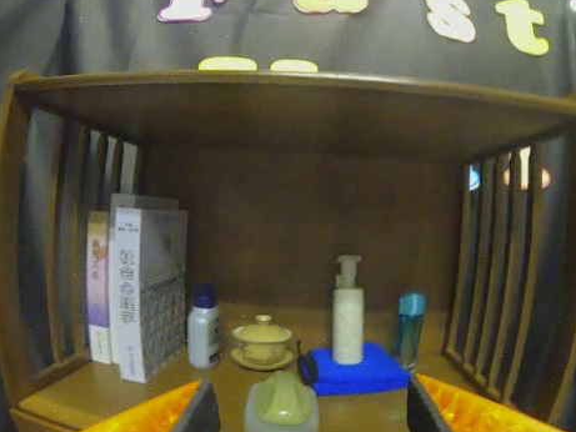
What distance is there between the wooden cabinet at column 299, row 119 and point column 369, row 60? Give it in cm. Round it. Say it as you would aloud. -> Seventy-three centimetres
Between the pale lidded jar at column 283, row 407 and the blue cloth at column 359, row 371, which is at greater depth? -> The blue cloth
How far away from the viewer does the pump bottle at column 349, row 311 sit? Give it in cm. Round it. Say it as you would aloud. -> Fifty-four centimetres
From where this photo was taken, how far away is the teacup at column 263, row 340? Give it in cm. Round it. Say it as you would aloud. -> Fifty-two centimetres
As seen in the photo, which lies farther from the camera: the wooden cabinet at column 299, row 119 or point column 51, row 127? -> Point column 51, row 127
